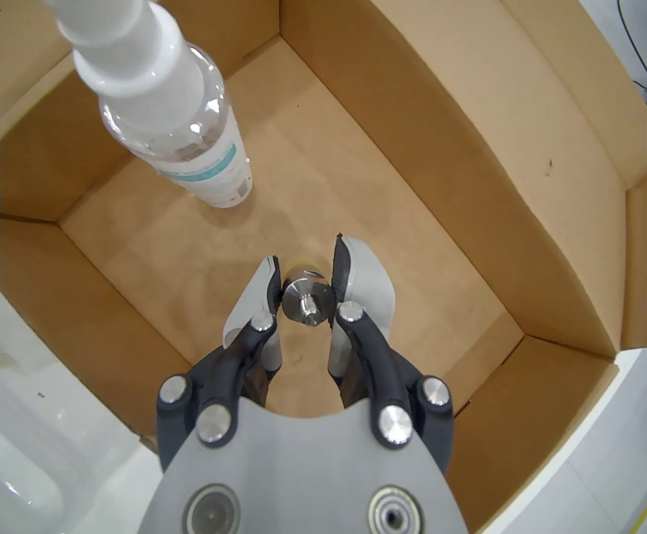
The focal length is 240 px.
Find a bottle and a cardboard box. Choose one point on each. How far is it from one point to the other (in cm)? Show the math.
Bottle: pixel (172, 126), depth ≈ 6.9 cm
Cardboard box: pixel (455, 177), depth ≈ 14.5 cm
Difference in the image plane ≈ 12.8 cm
Depth difference = 14.5 - 6.9 = 7.6 cm
Total distance = sqrt(difference in the image plane^2 + depth difference^2) = sqrt(12.8^2 + 7.6^2) = 14.9 cm
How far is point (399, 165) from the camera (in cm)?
17.2
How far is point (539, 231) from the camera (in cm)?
12.7
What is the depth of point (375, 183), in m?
0.176
